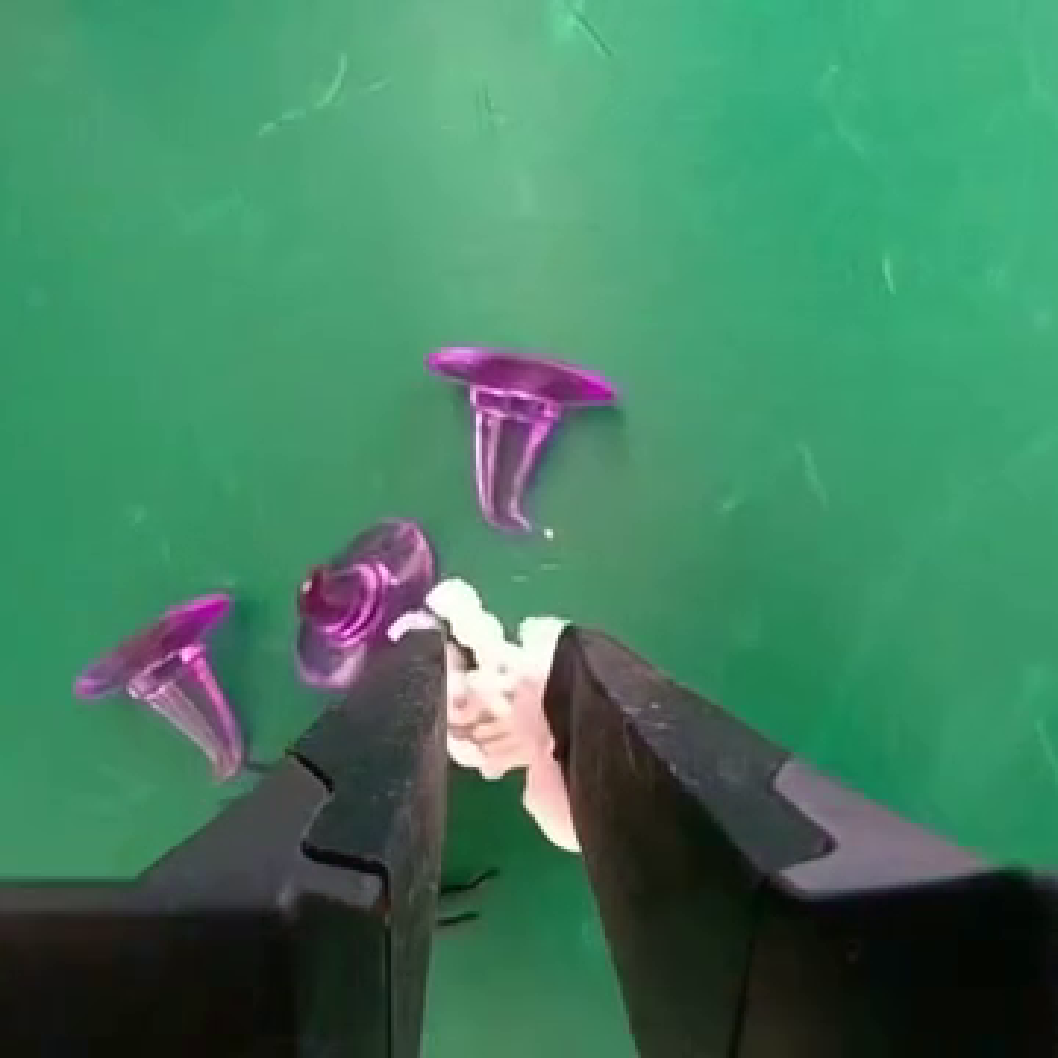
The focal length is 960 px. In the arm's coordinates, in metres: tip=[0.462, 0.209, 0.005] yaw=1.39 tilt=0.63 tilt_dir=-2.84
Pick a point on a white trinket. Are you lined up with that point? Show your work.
White trinket: pixel (501, 700)
Going straight down, the gripper lands at: (527, 690)
Offset right in the image ≈ -0.003 m
Offset up in the image ≈ -0.002 m
Image right, in the arm's axes = (cos(yaw), sin(yaw)) = (cos(1.39), sin(1.39)) = (0.180, 0.984)
Image up, in the arm's axes = (-sin(yaw), cos(yaw)) = (-0.984, 0.180)
Move = offset right * image right + offset up * image up = -0.003 * (0.180, 0.984) + (-0.002) * (-0.984, 0.180) = (0.001, -0.003) m
Target = tip + move = (0.462, 0.209) + (0.001, -0.003) = (0.463, 0.206) m
Length of the move = sqrt(0.001^2 + (-0.003)^2) = 0.003 m
Lined up (within 0.02 m)? 0.003 < 0.02, so yes
